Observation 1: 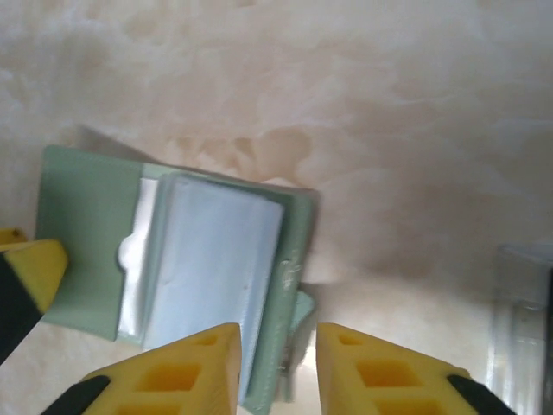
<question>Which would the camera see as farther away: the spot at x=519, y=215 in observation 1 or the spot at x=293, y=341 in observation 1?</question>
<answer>the spot at x=293, y=341 in observation 1</answer>
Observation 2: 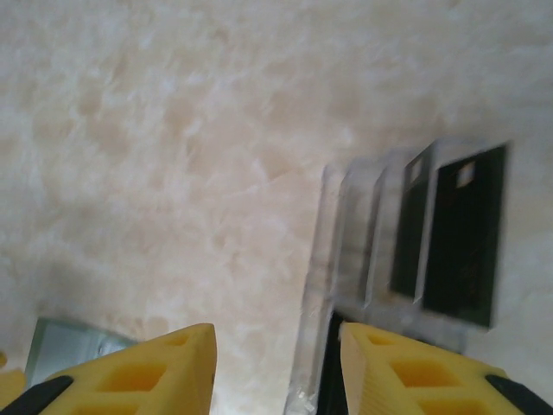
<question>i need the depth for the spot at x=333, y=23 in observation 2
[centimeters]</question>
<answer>32.3 centimeters</answer>
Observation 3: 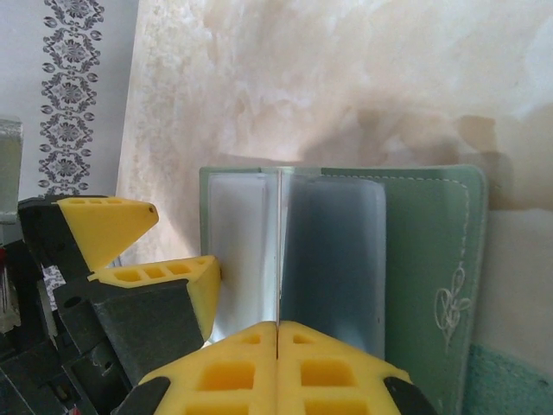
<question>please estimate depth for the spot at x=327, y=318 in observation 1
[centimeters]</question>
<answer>15.1 centimeters</answer>
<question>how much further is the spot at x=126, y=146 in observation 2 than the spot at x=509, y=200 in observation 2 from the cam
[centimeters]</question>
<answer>12.5 centimeters</answer>
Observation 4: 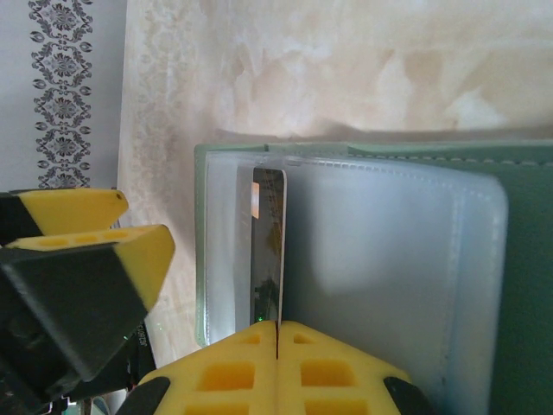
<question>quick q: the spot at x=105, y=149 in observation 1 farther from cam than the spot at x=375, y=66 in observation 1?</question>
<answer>yes</answer>
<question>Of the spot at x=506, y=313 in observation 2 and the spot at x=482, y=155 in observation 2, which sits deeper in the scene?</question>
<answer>the spot at x=506, y=313 in observation 2</answer>
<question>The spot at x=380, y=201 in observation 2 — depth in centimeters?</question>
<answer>28.0 centimeters</answer>
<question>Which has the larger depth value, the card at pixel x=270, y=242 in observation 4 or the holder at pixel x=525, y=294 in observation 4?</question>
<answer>the card</answer>
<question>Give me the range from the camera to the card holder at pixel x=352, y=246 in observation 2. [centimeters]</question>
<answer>28.1 centimeters</answer>
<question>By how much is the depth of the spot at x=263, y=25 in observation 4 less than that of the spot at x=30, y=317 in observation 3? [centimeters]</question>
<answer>2.1 centimeters</answer>
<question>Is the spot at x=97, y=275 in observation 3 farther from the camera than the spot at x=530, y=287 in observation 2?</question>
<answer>no</answer>
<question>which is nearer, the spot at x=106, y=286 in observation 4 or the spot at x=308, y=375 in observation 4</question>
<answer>the spot at x=308, y=375 in observation 4</answer>
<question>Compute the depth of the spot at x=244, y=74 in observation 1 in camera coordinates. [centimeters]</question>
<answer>16.6 centimeters</answer>
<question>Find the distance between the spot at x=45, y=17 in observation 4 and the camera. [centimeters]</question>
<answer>43.4 centimeters</answer>
